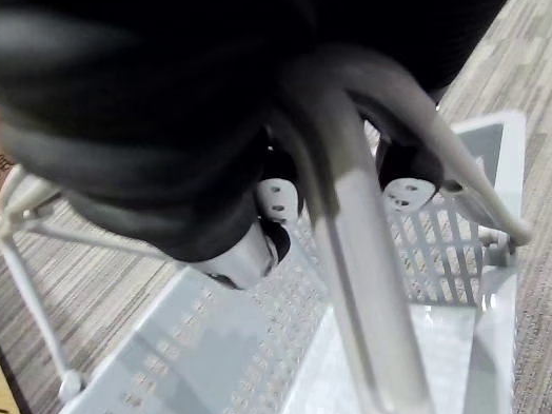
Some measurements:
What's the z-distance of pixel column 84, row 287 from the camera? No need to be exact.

Roughly 100 centimetres.

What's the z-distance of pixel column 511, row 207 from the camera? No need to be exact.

Roughly 18 centimetres.

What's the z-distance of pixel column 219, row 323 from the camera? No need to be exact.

Roughly 31 centimetres.

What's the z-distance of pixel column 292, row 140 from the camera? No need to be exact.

Roughly 7 centimetres.

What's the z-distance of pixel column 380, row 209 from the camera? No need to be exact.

Roughly 7 centimetres.

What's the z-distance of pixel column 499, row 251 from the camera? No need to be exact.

Roughly 16 centimetres.

